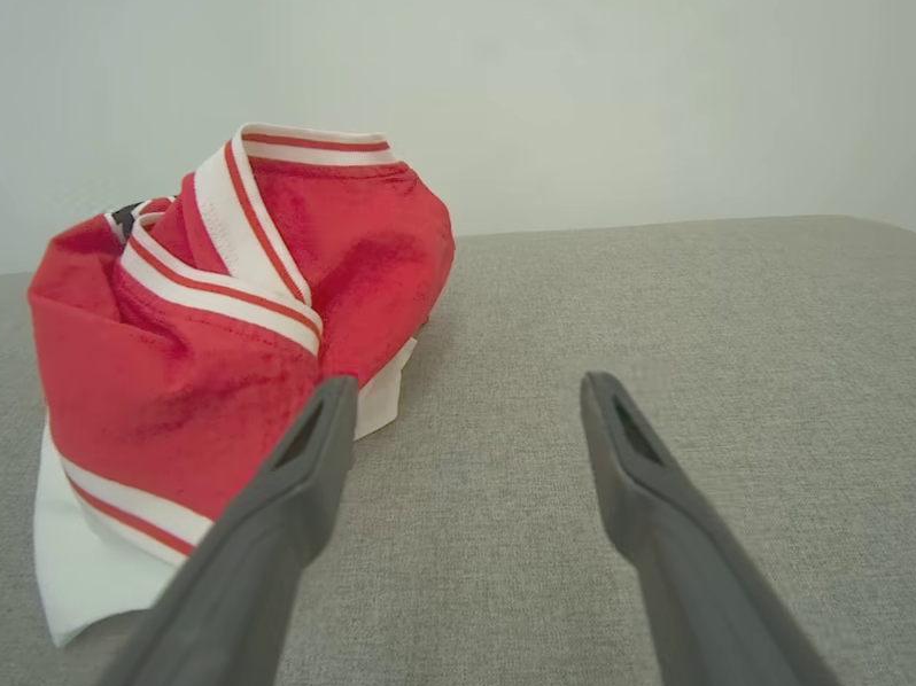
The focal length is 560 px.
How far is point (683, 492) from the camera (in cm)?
8.1
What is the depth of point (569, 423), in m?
0.251
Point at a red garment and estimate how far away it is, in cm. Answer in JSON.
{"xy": [243, 288], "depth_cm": 19.7}
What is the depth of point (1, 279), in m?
0.454
